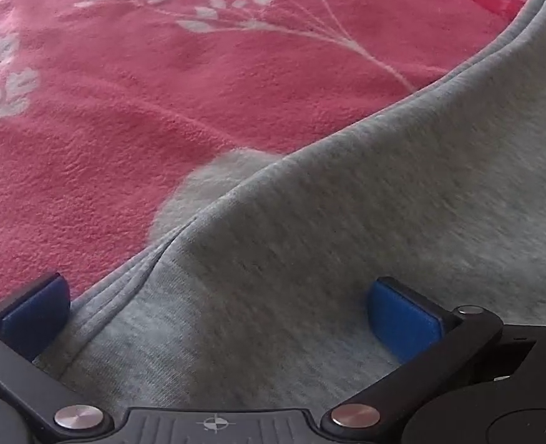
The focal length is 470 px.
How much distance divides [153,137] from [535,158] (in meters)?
0.167

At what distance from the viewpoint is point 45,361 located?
0.389ft

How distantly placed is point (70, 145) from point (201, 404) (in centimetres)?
13.3

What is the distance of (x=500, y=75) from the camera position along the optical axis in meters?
0.206

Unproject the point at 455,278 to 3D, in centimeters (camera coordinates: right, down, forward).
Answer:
(6.1, 2.0, 14.9)

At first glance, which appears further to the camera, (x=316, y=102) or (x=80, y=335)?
(x=316, y=102)

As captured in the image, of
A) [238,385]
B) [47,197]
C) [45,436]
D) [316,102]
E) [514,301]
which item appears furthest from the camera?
[316,102]

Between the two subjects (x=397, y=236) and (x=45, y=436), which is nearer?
(x=45, y=436)

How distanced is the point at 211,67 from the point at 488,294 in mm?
167

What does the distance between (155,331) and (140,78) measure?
0.463 feet

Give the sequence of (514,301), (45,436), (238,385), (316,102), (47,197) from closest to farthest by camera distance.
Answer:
1. (45,436)
2. (238,385)
3. (514,301)
4. (47,197)
5. (316,102)

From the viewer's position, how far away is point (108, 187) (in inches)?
7.17

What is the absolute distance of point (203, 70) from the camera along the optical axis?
0.226 meters

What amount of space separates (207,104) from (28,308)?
5.08 inches

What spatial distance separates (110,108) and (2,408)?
0.553 ft

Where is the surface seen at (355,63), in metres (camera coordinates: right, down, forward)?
(0.044, -0.081, 0.232)

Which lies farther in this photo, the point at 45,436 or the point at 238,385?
the point at 238,385

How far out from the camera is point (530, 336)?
0.295ft

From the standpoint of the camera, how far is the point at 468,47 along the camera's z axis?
0.248 meters

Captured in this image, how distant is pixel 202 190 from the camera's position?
178 millimetres

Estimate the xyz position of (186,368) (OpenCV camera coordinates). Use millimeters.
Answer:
(-23, 40, 123)

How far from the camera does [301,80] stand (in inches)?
8.71

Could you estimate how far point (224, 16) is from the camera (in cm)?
25.7
